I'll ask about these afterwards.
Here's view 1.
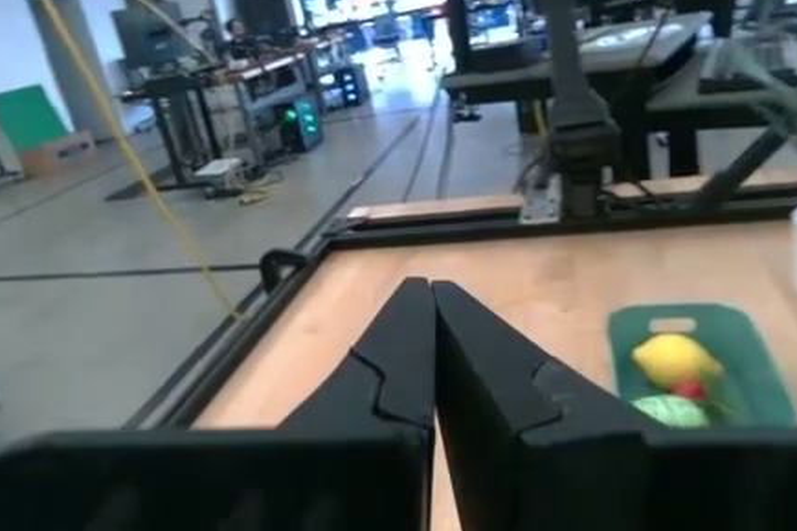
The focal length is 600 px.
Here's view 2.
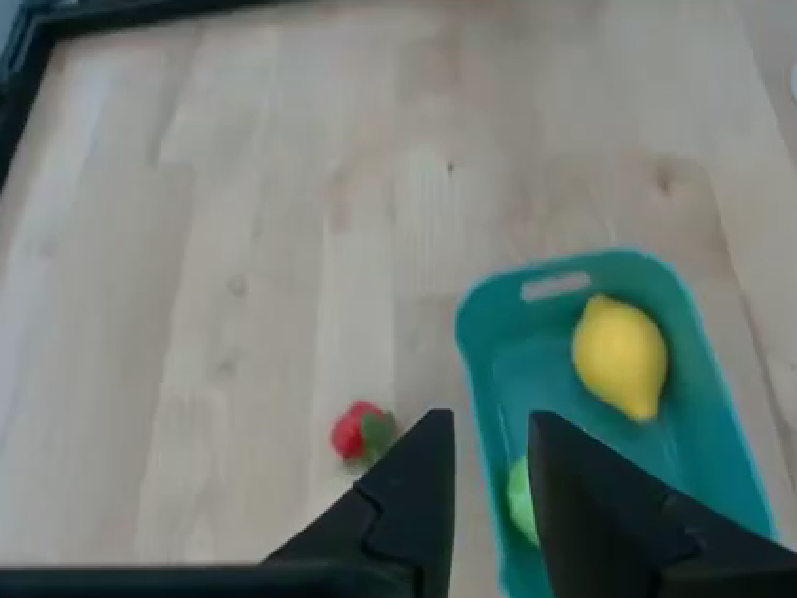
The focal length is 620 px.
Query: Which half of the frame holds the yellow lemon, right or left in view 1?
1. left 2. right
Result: 2
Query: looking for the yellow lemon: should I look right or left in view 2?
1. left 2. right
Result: 2
